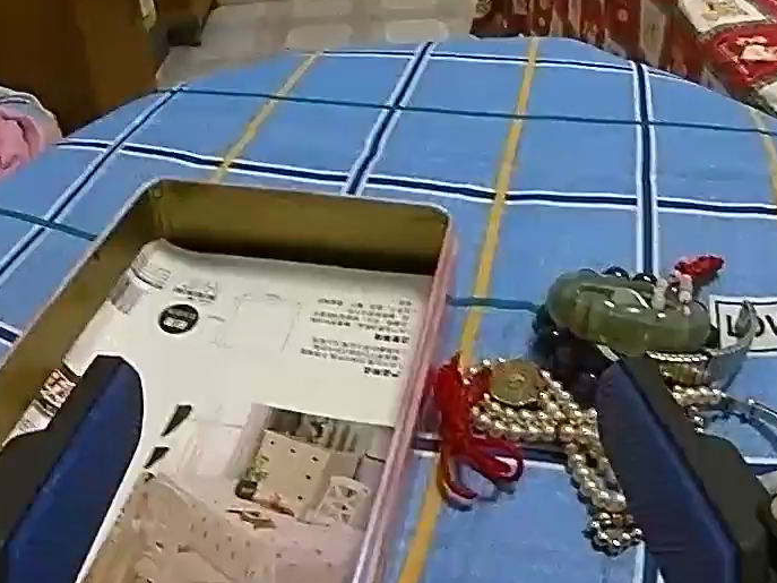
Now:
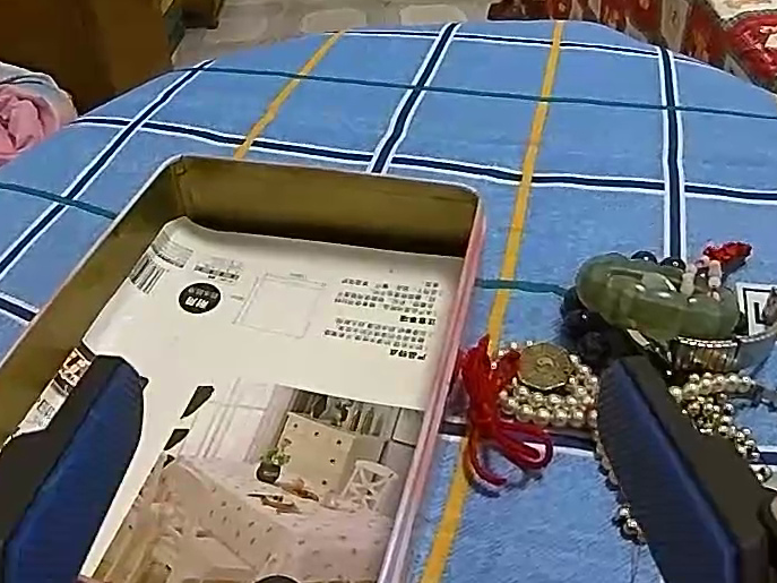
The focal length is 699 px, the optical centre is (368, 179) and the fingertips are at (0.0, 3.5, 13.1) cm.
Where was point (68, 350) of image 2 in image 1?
[50, 370]
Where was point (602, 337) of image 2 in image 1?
[573, 352]
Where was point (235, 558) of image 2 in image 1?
[215, 572]
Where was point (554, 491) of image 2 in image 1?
[526, 504]
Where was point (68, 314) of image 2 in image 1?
[50, 335]
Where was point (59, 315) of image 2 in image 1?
[41, 336]
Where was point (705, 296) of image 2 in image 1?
[675, 310]
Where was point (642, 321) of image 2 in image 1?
[612, 337]
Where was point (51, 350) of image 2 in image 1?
[34, 370]
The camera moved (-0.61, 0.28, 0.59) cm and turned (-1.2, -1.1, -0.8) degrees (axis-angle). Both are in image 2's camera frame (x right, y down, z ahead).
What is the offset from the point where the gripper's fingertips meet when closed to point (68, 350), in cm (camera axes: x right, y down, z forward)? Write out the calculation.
Match in image 1: (50, 370)
Lens distortion: too large to triangulate
Depth by eye ≈ 26.1 cm
Right of the camera ≈ -12.3 cm
Down from the camera ≈ 7.0 cm
From the fingertips = (right, down, depth) - fingertips = (-12.3, 7.0, 26.1) - (0.0, 3.5, 13.1) = (-12.3, 3.5, 13.0) cm
Between the fingers? no
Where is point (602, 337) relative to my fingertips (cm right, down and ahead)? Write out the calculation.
Match in image 1: (573, 352)
Lens distortion: too large to triangulate
Depth by eye ≈ 26.4 cm
Right of the camera ≈ 9.4 cm
Down from the camera ≈ 6.4 cm
From the fingertips = (right, down, depth) - fingertips = (9.4, 6.4, 26.4) - (0.0, 3.5, 13.1) = (9.4, 2.9, 13.3) cm
Between the fingers? no
